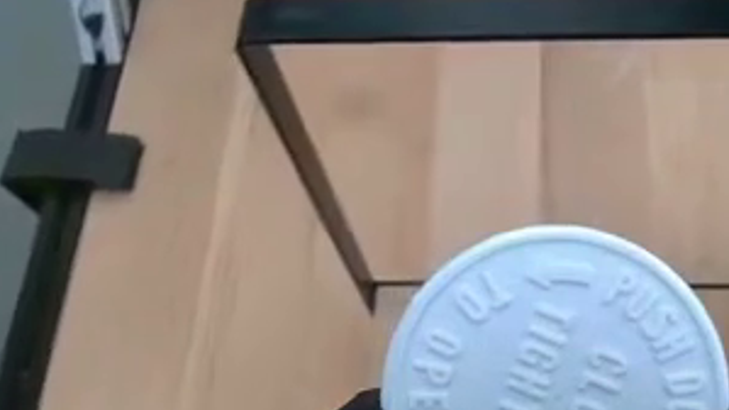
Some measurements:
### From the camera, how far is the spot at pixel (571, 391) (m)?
~0.094 m

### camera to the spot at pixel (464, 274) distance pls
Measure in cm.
~10.0 cm

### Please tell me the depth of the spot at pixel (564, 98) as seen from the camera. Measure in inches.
~13.8 in

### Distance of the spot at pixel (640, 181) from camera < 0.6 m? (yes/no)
yes

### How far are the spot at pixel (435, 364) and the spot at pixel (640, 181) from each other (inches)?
~9.9 in

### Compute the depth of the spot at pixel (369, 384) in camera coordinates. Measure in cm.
~30.6 cm

